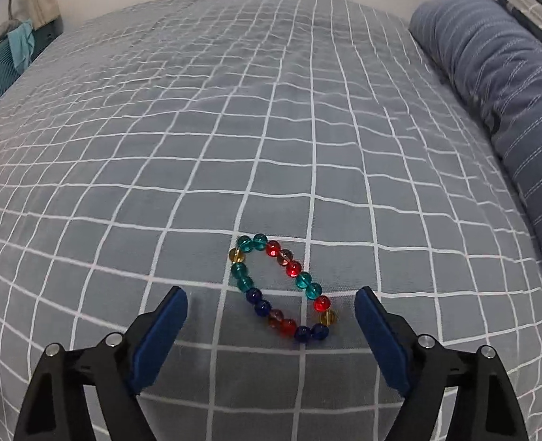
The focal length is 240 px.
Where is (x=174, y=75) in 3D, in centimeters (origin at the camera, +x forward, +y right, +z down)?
(29.4, -14.2, -21.6)

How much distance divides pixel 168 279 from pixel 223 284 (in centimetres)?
3.6

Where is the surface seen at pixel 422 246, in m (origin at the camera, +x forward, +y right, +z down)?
(0.160, 0.115, 0.019)

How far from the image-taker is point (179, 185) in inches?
7.10

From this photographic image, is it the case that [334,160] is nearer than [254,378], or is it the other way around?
[254,378]

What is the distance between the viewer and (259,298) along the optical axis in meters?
0.134

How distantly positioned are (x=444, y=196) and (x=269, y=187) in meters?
0.171

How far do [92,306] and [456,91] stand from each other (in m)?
0.678

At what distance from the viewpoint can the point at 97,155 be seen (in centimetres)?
19.8

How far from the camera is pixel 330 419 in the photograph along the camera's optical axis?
0.097 meters

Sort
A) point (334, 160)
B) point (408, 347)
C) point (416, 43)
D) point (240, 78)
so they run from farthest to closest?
point (416, 43), point (240, 78), point (334, 160), point (408, 347)

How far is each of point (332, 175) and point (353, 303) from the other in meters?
0.106

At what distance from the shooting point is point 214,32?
409 millimetres

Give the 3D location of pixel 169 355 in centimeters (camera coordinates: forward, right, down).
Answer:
(11.3, -5.7, 7.5)

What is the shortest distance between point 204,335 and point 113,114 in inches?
11.19

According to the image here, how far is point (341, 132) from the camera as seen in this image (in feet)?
0.762

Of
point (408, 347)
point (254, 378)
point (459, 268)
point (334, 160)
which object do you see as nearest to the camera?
point (408, 347)

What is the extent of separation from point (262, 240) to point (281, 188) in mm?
49

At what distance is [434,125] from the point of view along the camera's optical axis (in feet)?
0.884

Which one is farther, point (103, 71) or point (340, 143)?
point (103, 71)

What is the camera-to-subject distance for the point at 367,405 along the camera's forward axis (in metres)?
0.101

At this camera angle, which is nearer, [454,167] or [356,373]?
[356,373]

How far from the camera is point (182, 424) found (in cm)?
9.1
